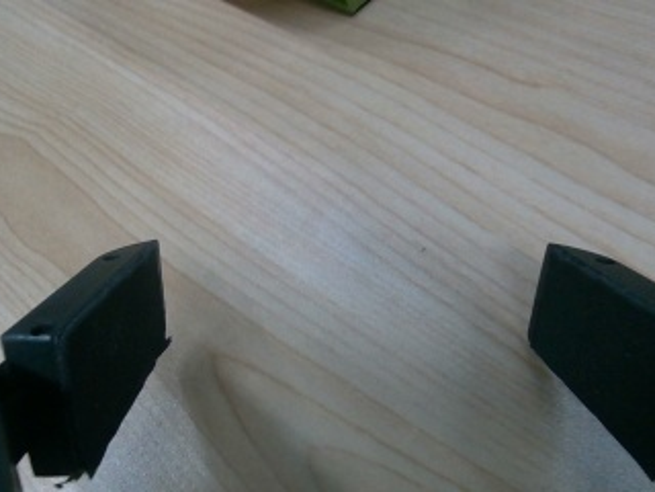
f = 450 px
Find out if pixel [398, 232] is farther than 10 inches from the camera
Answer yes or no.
no
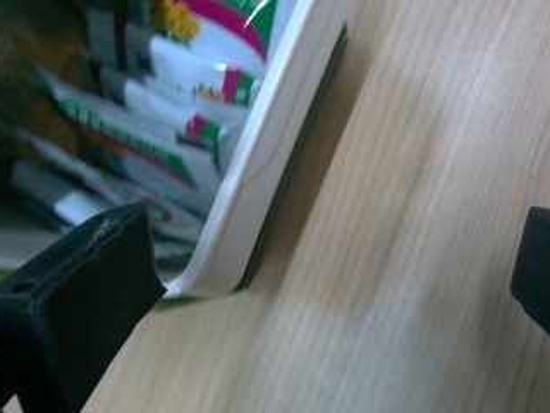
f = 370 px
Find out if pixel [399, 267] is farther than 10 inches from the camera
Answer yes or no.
no
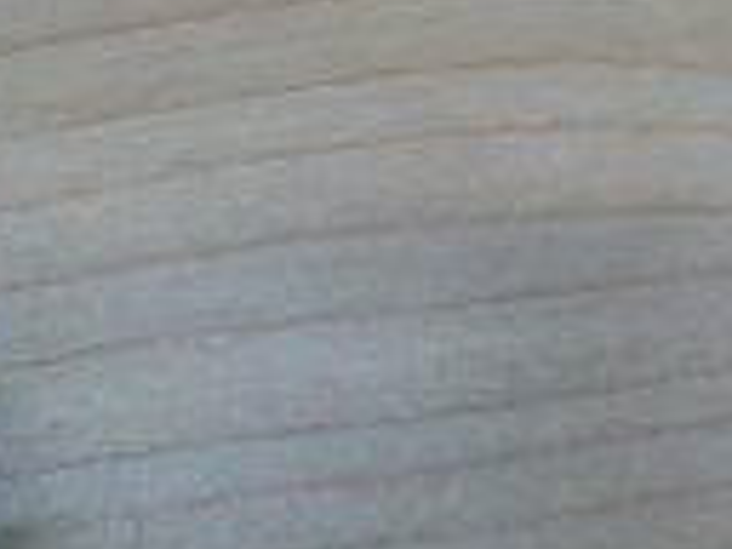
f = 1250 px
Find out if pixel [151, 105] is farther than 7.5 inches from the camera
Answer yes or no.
no
